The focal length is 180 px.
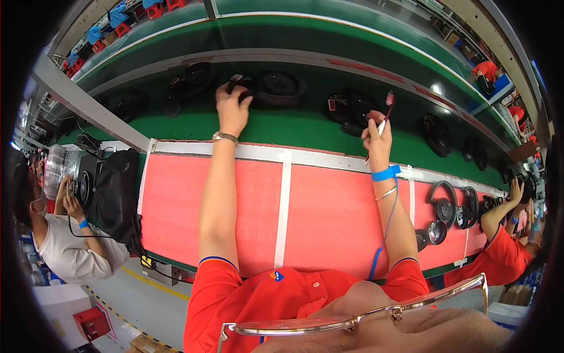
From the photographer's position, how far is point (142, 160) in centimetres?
41.7

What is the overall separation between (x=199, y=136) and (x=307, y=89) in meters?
0.317

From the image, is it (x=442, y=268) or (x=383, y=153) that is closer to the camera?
(x=383, y=153)

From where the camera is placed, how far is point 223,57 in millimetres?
502

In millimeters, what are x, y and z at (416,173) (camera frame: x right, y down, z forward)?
(391, -22, 431)

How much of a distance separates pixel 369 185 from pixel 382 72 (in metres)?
0.431

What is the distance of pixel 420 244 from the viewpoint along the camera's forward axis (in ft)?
1.168

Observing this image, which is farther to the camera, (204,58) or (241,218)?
(204,58)

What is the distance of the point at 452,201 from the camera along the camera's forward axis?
384 millimetres

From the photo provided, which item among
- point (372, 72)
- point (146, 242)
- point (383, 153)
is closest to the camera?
point (383, 153)

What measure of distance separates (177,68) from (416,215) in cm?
94.1

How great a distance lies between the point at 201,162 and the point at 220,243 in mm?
210

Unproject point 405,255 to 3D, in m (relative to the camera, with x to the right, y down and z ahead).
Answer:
(0.269, 0.166, 0.312)

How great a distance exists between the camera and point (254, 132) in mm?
460

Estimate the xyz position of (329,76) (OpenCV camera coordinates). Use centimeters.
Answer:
(13.2, -30.6, 45.4)

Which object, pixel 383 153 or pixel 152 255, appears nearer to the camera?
pixel 383 153

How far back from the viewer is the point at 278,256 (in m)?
0.375

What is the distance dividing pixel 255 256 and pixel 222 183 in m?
0.176

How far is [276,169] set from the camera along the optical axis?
0.410 metres

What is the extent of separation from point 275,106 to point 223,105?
14.5 cm

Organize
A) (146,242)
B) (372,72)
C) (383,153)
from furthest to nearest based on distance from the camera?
(372,72), (146,242), (383,153)

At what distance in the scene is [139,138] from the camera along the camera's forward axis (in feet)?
1.354

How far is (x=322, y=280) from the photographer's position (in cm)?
28.6
